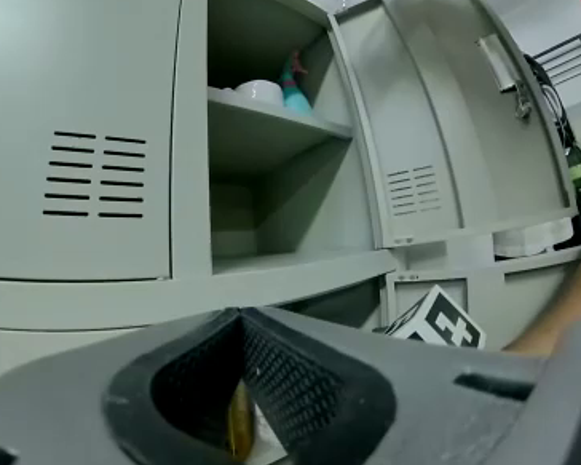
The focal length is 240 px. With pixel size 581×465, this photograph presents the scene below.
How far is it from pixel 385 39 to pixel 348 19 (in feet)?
0.295

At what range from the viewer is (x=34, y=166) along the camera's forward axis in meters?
0.094

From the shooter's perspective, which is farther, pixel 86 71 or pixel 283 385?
pixel 86 71

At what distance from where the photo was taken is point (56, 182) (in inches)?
4.13

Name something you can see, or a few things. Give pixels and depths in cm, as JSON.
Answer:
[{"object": "white bowl", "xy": [260, 91], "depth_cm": 36.2}]

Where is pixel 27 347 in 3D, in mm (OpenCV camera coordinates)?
(-150, 80, 89)

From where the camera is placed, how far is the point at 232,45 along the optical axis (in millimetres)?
382

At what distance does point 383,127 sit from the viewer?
1.119ft

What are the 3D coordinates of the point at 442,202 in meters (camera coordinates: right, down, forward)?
(0.204, -0.034, 0.309)

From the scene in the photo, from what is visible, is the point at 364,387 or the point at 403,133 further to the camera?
the point at 403,133

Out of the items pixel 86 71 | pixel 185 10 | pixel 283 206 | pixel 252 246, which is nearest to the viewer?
pixel 86 71

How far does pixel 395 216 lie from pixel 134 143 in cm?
33.1

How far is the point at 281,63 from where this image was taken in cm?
46.5

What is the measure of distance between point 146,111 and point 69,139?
0.061m

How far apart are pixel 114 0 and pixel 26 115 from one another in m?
0.144

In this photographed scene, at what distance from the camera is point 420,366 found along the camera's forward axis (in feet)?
0.205

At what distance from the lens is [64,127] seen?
106 mm

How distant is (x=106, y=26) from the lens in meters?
0.118
